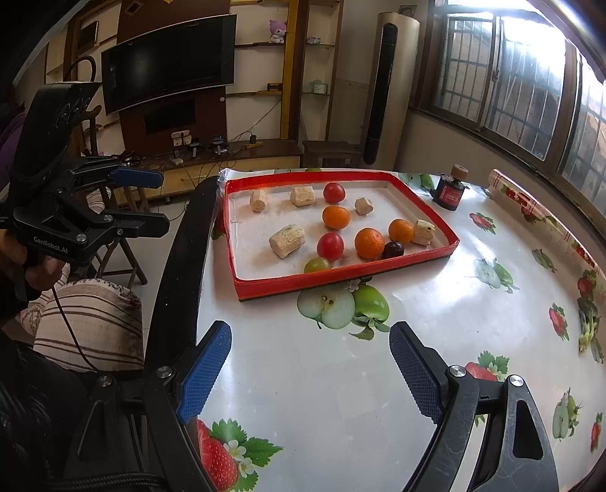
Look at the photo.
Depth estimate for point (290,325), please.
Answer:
It's roughly 20.6 centimetres from the lens.
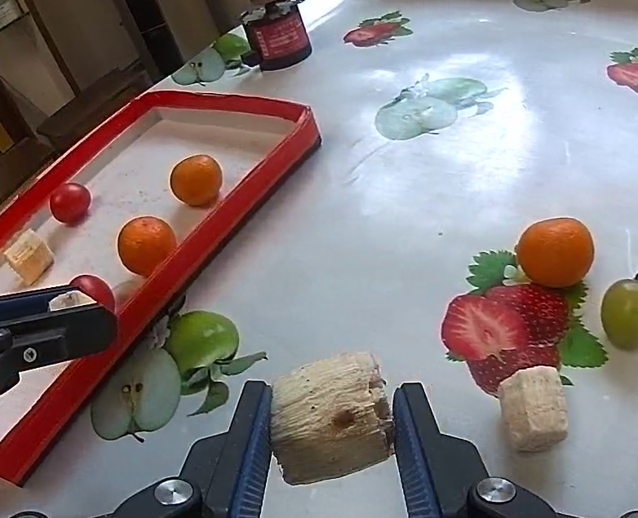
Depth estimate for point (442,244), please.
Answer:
It's roughly 25.0 centimetres from the lens.
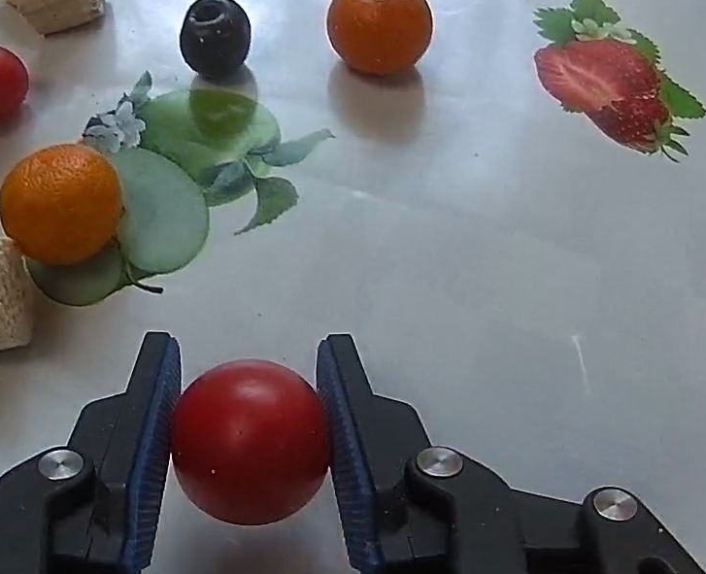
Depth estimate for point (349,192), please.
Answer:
It's roughly 17.5 centimetres from the lens.
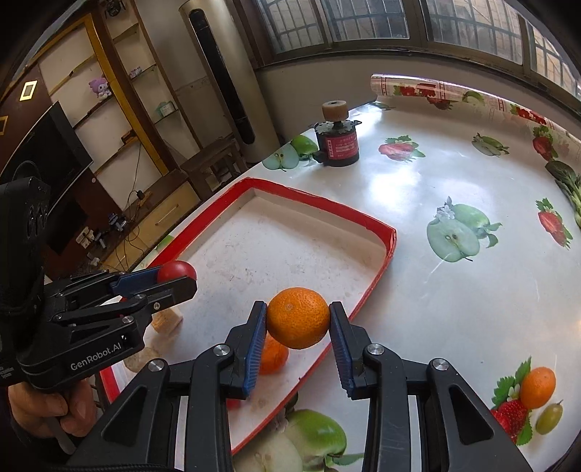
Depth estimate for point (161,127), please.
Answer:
It's roughly 139.9 centimetres from the lens.
